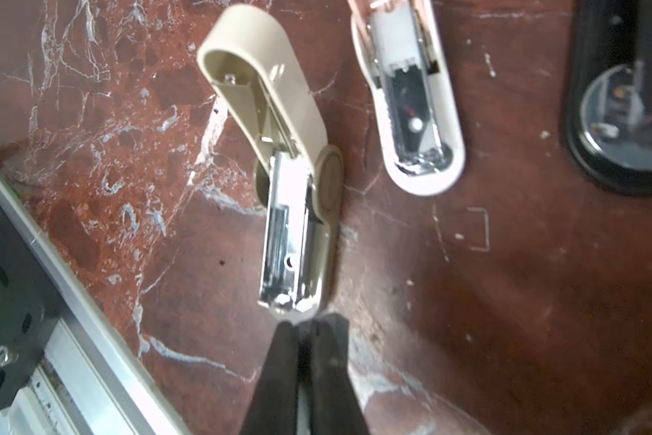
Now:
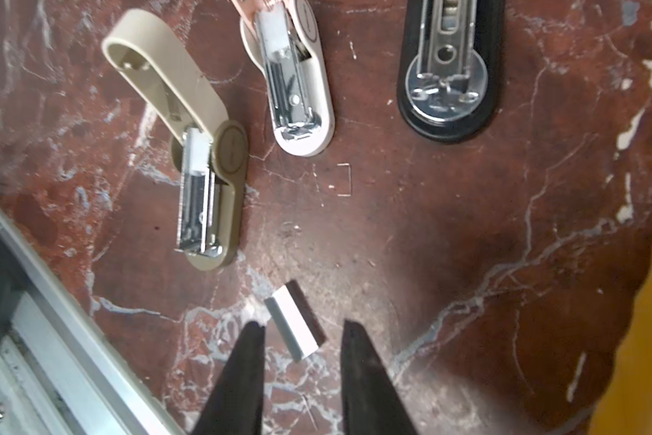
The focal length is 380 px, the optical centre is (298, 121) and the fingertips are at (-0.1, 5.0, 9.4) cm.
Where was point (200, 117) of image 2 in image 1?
[302, 142]
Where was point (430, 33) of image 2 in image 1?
out of view
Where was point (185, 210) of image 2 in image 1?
[268, 251]
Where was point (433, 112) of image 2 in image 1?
[624, 155]
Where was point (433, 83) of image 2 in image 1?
[625, 116]
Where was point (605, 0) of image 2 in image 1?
out of view
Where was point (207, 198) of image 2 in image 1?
[298, 239]
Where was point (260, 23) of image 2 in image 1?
[376, 27]
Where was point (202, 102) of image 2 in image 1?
[304, 123]
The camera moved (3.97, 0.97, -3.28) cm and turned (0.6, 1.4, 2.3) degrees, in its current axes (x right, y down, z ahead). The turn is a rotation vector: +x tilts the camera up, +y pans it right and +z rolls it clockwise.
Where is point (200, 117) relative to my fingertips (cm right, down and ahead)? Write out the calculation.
In image 1: (302, 142)
Lens distortion: small
With the camera's turn undone = (302, 142) rotated by (-0.6, -1.4, -2.3) degrees = (294, 146)
Parallax in x = 294 - 200 = 94 px
Pixels from centre = 294 - 298 = -4 px
Depth = (focal length * move right - pixels from centre * move ahead) / parallax = (380 * 3.97 - (-4) * (-3.28)) / 94 = (1508.6 - 13.12) / 94 = 1495.48 / 94 = 15.9 cm
Right of the camera = (x - centre x) * depth / focal length = (200 - 298) * 15.9 / 380 = -4.1 cm
Down from the camera = (y - centre y) * depth / focal length = (117 - 121) * 15.9 / 380 = -0.2 cm
From the fingertips = (right, down, depth) - fingertips = (-4.1, -0.2, 15.9) - (-0.1, 5.0, 9.4) = (-4.0, -5.2, 6.5) cm
Between the fingers? no
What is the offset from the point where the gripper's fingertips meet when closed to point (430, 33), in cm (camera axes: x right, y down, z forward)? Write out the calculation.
In image 1: out of view, so can't triangulate
Estimated depth ~ 12.5 cm
Right of the camera ~ 4.4 cm
Down from the camera ~ -2.7 cm
From the fingertips = (right, down, depth) - fingertips = (4.4, -2.7, 12.5) - (-0.1, 5.0, 9.4) = (4.5, -7.7, 3.1) cm
Between the fingers? no
